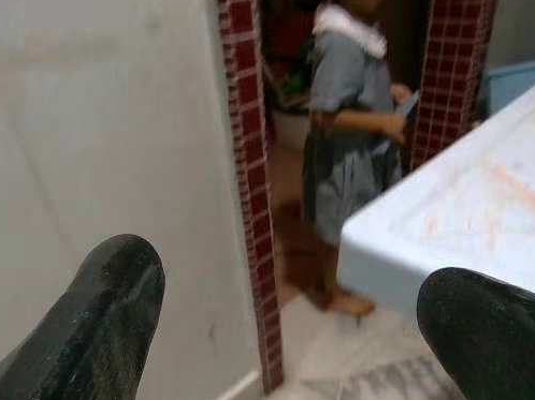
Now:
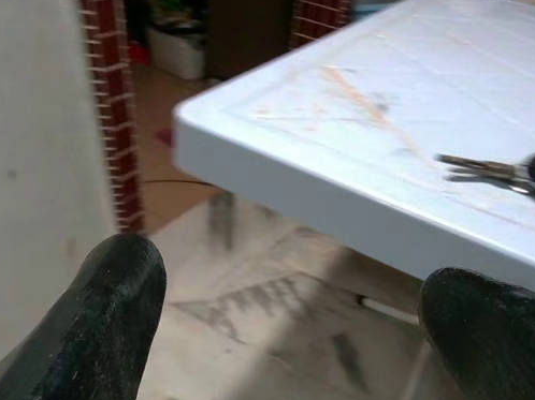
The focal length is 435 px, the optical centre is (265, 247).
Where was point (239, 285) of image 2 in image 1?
[371, 364]
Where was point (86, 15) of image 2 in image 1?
[235, 123]
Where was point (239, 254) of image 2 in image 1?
[369, 330]
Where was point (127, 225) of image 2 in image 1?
[263, 306]
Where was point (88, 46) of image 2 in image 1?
[236, 149]
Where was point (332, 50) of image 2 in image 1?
[490, 143]
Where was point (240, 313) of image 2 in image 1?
[373, 396]
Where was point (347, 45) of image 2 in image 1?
[505, 134]
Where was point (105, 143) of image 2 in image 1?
[248, 230]
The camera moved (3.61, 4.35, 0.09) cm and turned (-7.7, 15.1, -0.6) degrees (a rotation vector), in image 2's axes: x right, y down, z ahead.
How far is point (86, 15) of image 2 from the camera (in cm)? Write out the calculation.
Match in image 1: (235, 123)
Lens distortion: small
Without the rotation = (235, 123) rotated by (7.7, -15.1, 0.6) degrees = (112, 46)
Shift in y = 46 − 15 = 31 px
Pixels from centre = 46 − 247 = -201 px
Depth = (focal length × move down − pixels from centre × move ahead) / shift = (435 × 4.35 − (-201) × 0.09) / 31 = (1892.25 − (-18.09)) / 31 = 1910.34 / 31 = 61.6 cm
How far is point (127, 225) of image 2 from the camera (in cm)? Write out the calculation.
Match in image 1: (263, 306)
Lens distortion: small
Without the rotation = (263, 306) rotated by (7.7, -15.1, 0.6) degrees = (146, 247)
Shift in y = 247 − 225 = 22 px
Pixels from centre = 247 − 247 = 0 px
Depth = (focal length × move down − pixels from centre × move ahead) / shift = (435 × 4.35 − 0 × 0.09) / 22 = (1892.25 − 0) / 22 = 1892.25 / 22 = 86.0 cm
